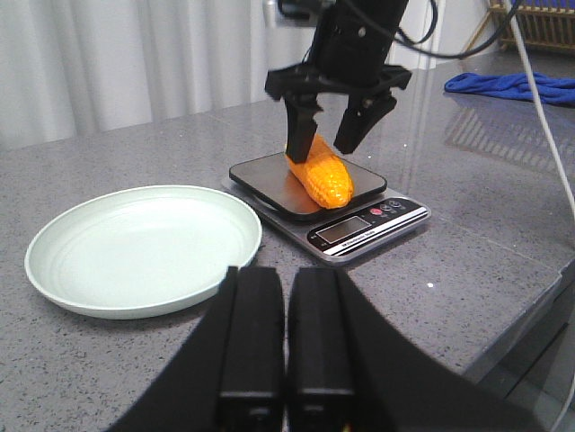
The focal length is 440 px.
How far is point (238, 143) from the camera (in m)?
0.687
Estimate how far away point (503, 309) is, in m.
0.351
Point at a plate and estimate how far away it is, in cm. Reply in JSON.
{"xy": [140, 252], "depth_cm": 41.1}
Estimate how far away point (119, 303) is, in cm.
34.8
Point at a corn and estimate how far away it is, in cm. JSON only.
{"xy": [326, 180], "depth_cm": 41.7}
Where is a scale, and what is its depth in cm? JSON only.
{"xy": [380, 215], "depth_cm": 44.0}
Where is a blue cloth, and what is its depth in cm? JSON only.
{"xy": [555, 90], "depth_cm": 88.2}
